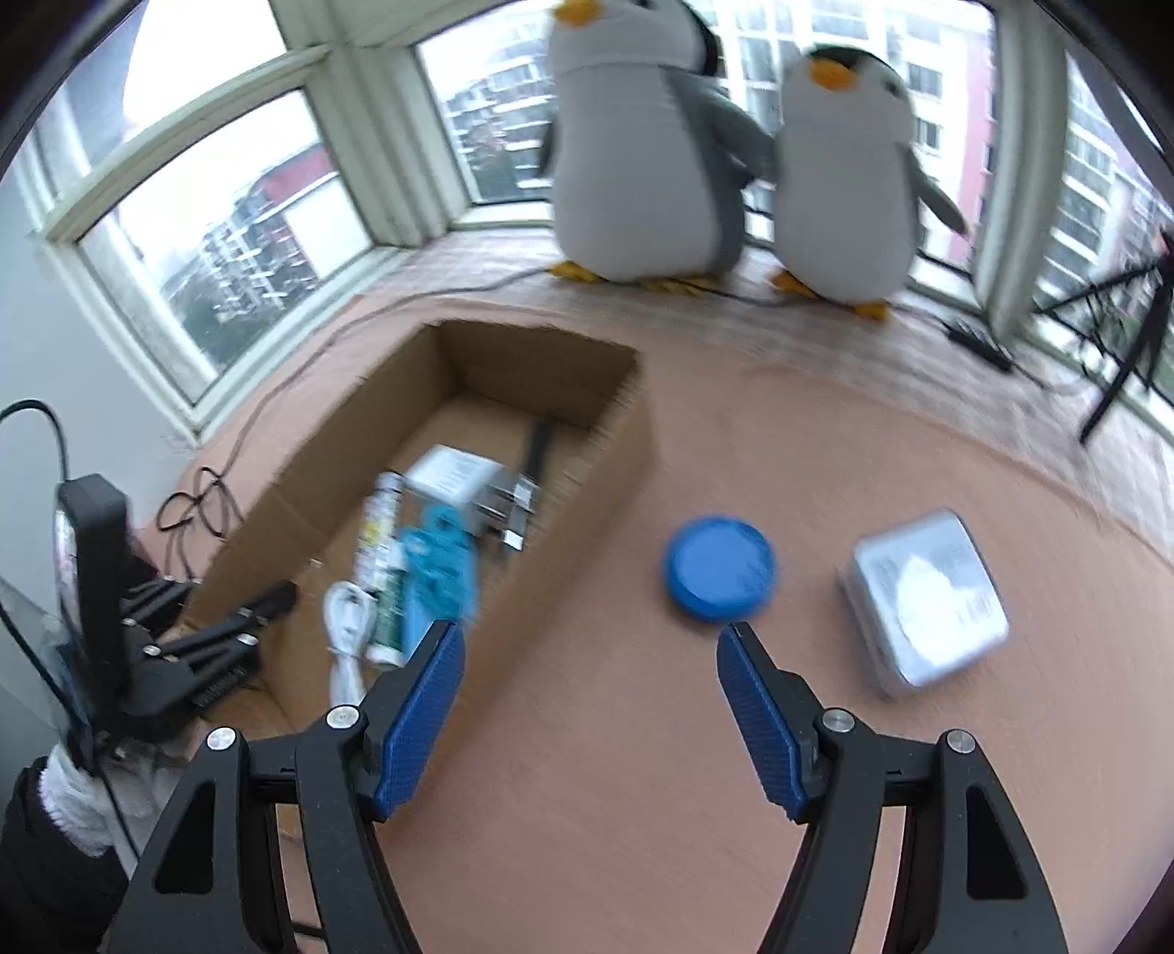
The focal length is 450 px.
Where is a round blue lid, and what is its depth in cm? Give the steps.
Pixel: (720, 558)
Edges: (662, 569), (775, 569)
Size in pixels = 775 - 662 = 113 px
Real size ≈ 5.0 cm
Depth = focal length · real size / size in pixels = 450 · 5.0 / 113 = 19.9 cm
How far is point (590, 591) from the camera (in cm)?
21.1
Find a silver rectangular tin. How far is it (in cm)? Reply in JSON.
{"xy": [927, 599], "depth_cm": 14.9}
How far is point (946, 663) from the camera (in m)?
0.133
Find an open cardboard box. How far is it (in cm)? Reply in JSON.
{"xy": [588, 470], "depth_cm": 17.0}
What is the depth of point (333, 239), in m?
0.488
